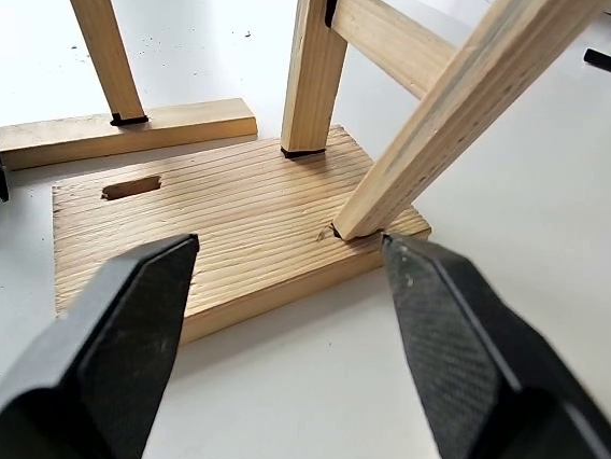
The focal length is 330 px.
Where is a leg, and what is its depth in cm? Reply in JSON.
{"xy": [318, 52], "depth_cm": 21.4}
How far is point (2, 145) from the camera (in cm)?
25.3
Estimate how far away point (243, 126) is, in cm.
30.7
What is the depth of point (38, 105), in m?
0.311
